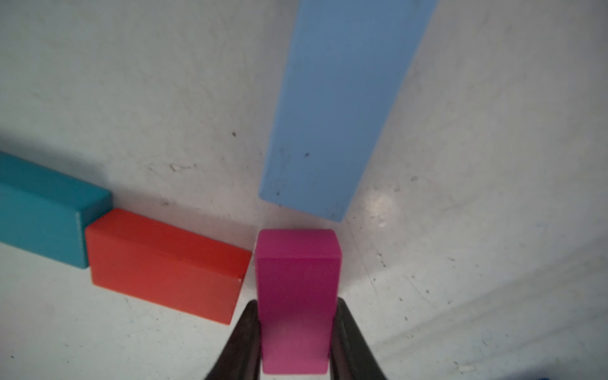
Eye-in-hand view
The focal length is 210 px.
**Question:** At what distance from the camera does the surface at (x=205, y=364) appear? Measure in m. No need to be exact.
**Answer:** 0.14 metres

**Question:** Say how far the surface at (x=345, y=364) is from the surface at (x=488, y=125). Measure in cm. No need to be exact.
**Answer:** 8 centimetres

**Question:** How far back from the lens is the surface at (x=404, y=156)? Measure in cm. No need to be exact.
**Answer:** 7 centimetres

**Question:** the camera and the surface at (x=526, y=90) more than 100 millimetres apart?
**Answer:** No

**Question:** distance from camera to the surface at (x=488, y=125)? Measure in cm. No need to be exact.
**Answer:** 7 centimetres

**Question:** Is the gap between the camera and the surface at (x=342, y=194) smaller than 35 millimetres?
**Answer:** No

